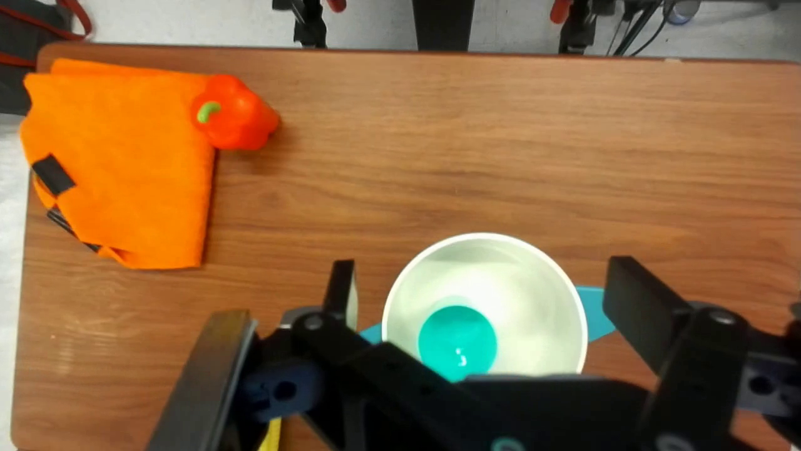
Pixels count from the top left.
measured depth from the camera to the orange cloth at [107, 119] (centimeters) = 36.4
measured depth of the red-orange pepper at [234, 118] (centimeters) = 31.3
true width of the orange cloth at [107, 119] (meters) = 0.153
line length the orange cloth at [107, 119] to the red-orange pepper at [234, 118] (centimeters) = 13.0
